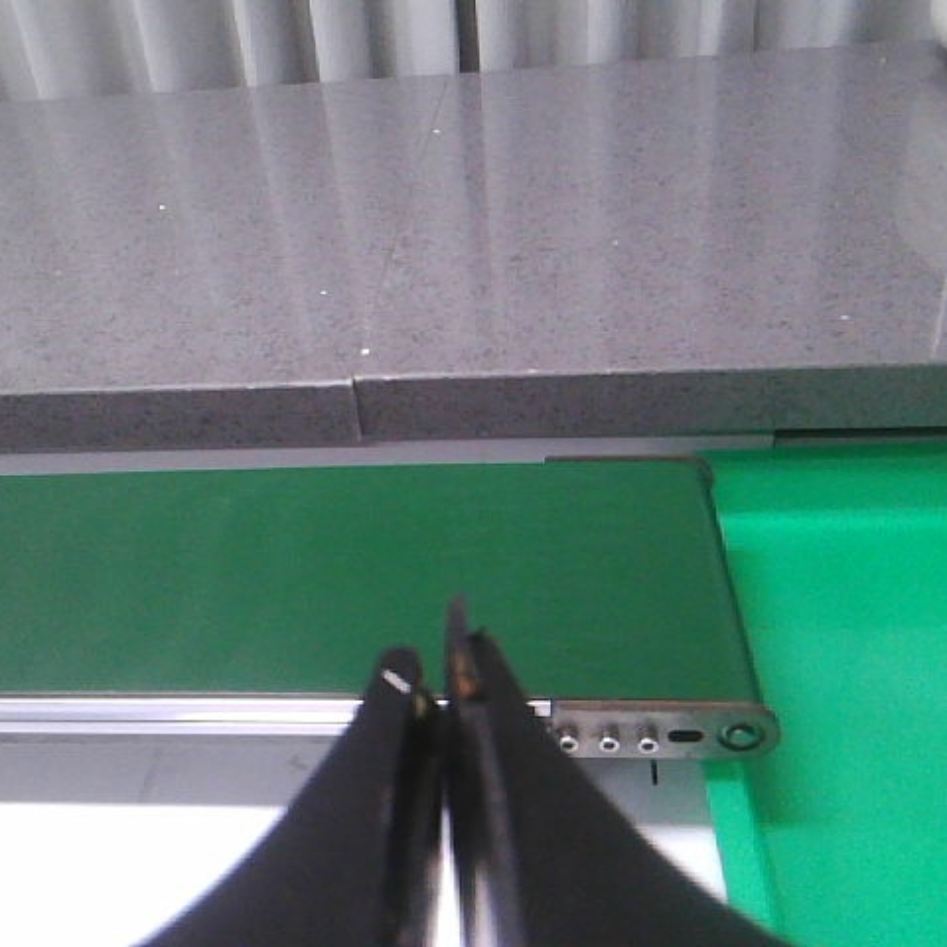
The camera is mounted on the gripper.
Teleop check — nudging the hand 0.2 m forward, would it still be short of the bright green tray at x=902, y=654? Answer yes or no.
yes

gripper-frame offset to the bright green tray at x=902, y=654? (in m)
In the gripper's own frame, the offset from the fingertips to the bright green tray at x=902, y=654 is 0.217 m right, 0.176 m down and 0.295 m forward.

